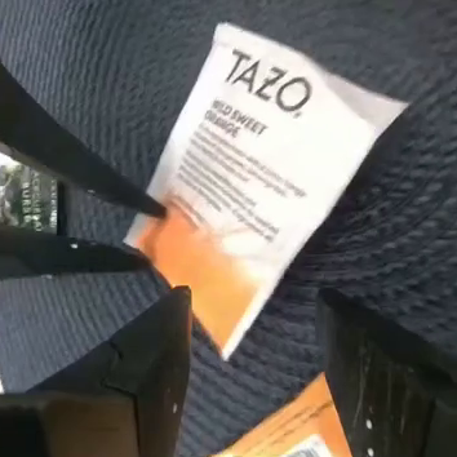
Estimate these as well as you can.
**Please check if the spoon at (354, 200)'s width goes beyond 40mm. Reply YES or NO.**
I don't see the spoon anywhere in the frame.

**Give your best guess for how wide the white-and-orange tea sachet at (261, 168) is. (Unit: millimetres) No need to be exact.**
Around 83mm, I'd say.

